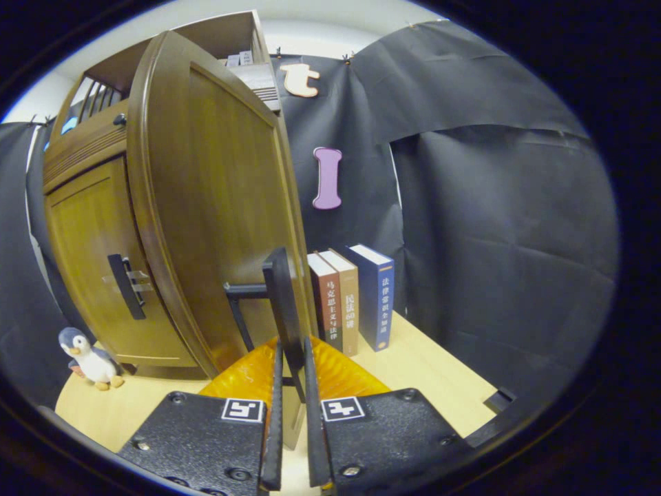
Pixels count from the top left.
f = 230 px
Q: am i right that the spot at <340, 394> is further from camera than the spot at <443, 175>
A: No.
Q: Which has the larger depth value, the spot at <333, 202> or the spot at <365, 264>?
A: The spot at <333, 202> is the more distant one.
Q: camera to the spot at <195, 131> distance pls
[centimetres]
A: The spot at <195, 131> sits about 10.2 centimetres away.
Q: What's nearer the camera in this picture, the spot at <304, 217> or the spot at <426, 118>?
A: The spot at <426, 118> is in front.
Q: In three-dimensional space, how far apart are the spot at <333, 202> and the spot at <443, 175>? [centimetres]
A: Close to 53.2 centimetres.
